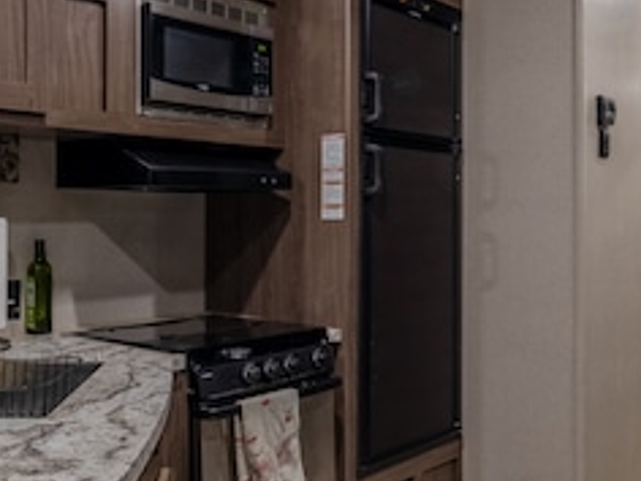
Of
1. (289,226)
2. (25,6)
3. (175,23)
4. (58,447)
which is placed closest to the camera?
(58,447)

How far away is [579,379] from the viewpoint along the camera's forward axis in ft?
9.35

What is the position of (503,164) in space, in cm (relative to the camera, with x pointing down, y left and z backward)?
(-29, -67, -300)

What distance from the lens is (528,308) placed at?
296 centimetres

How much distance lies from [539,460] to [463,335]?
518 millimetres

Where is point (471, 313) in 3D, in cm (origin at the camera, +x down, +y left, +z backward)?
(28, -56, -308)

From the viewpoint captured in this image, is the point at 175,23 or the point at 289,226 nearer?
the point at 175,23

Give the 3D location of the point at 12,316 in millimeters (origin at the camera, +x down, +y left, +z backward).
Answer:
(235, 962, -2267)

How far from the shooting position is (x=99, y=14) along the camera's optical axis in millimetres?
2043

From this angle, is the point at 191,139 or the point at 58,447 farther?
the point at 191,139

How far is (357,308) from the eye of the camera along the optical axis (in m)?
2.52

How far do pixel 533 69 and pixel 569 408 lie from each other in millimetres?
1234

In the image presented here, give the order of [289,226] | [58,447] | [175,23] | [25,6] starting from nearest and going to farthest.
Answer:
1. [58,447]
2. [25,6]
3. [175,23]
4. [289,226]

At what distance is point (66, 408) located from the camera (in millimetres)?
1412

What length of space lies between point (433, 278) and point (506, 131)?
2.06ft

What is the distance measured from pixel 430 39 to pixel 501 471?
5.41 ft

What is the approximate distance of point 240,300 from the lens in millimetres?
2801

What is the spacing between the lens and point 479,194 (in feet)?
10.0

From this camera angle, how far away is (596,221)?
2958mm

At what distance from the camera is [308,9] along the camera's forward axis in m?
2.57

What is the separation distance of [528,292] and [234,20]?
146cm

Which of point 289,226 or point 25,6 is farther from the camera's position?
point 289,226

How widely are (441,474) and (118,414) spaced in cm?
188
